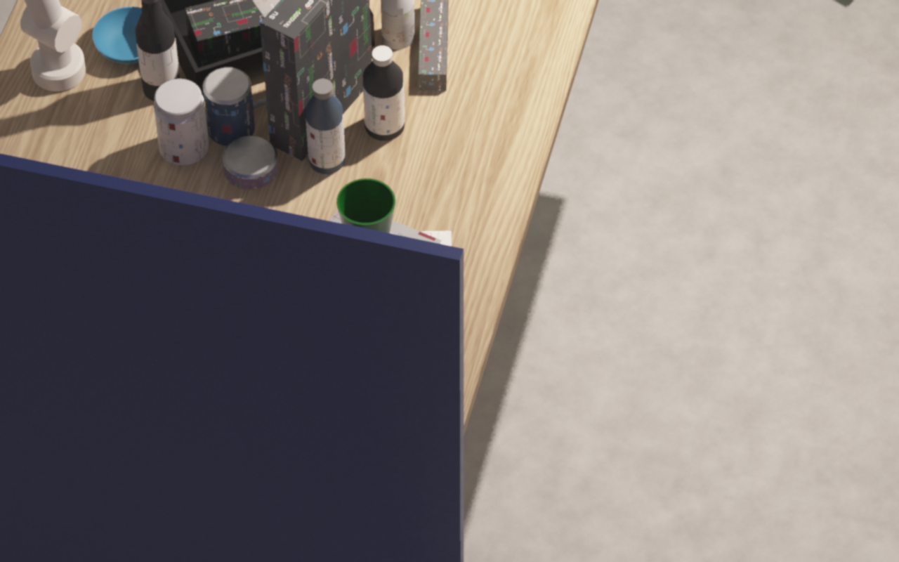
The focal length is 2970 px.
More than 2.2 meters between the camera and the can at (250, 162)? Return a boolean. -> True
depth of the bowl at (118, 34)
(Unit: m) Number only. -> 4.76
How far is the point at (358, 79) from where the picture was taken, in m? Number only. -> 4.65
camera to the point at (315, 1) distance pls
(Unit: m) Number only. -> 4.42
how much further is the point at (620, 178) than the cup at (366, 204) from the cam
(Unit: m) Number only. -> 1.16
